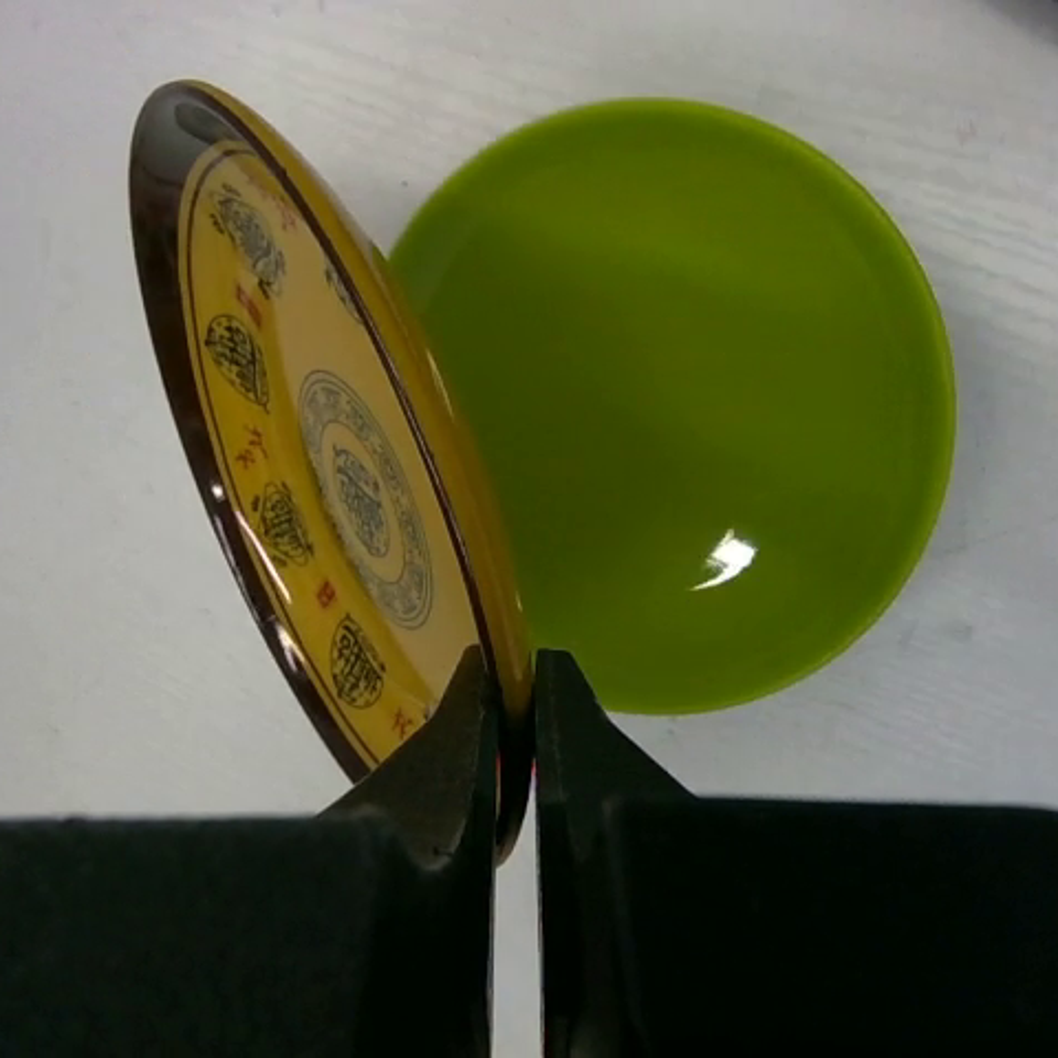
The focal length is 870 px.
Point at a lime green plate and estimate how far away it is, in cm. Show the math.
Position in the image: (693, 347)
Opposite edges: (596, 107), (811, 669)
Apparent span = √((811 − 596)² + (669 − 107)²) = 602 px
True span ≈ 14.3 cm
Depth = focal length × true span ÷ apparent span = 870 × 14.3 ÷ 602 = 20.7 cm
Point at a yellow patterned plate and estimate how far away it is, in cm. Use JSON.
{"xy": [344, 494], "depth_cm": 19.7}
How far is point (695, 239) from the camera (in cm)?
20.9
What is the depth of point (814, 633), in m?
0.217
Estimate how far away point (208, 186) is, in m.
0.171
